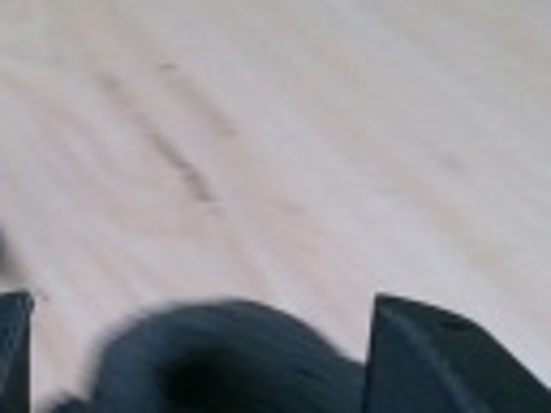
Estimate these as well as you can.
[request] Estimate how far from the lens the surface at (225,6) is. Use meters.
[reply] 0.416
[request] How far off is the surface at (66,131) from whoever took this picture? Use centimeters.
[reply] 34.9
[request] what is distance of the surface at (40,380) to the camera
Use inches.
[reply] 10.2
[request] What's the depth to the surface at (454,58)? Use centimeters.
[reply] 38.5
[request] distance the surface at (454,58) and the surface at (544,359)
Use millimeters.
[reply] 150
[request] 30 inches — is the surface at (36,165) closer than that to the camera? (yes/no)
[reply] Yes.
